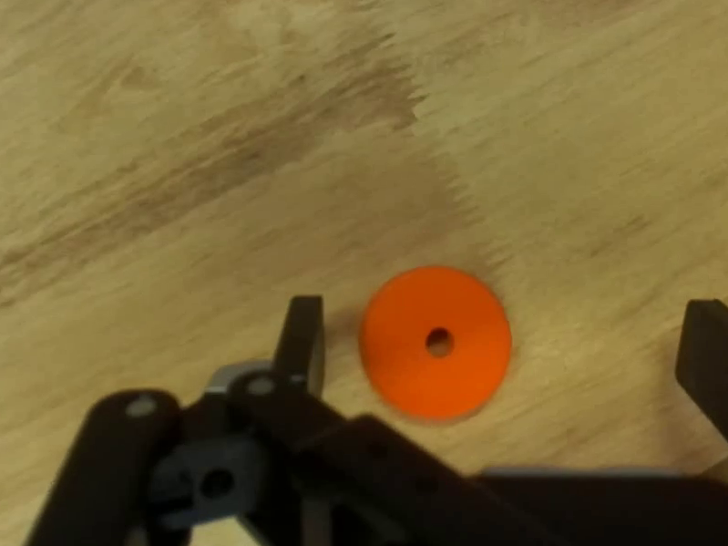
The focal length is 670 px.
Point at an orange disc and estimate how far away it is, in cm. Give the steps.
Pixel: (435, 328)
Endpoints: (416, 416), (453, 269)
Span in the image = sqrt((453 - 416)**2 + (416 - 269)**2) = 152 px
Actual span ~ 3.7 cm
Depth = focal length * actual span / span in the image = 670 * 3.7 / 152 = 16.3 cm
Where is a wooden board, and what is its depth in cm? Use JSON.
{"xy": [610, 107], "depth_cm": 18.1}
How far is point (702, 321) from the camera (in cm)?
14.9
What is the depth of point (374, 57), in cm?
17.7
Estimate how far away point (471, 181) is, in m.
0.176
